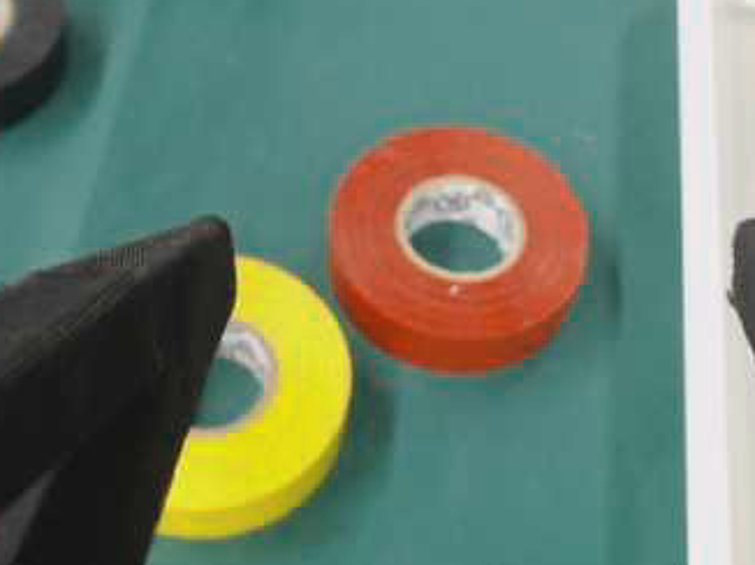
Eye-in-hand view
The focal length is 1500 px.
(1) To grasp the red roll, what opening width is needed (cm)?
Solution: Around 7.1 cm, I'd say.
